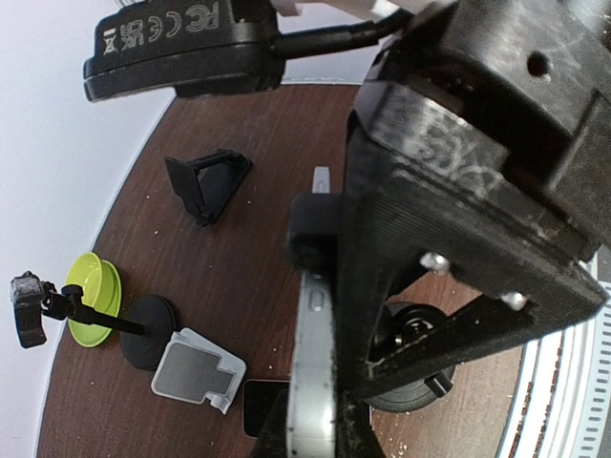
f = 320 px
Would you say the spot at pixel column 38, row 269 sits under 30cm away from the camera? no
I'm trying to figure out if the spot at pixel column 426, row 349 or the spot at pixel column 56, row 215 is closer to the camera. Which? the spot at pixel column 426, row 349
Find the distance between the spot at pixel column 450, row 42 and the camera. Answer in centimetres. about 3.0cm
camera to the spot at pixel column 136, row 238 longer than camera to the spot at pixel column 167, row 416? yes
Can you tell how far the spot at pixel column 81, row 420 is from the camera in centimetres? about 38.5cm
I want to know how far the spot at pixel column 136, row 238 is from the spot at pixel column 450, row 42. Answer in centimetres. about 56.5cm
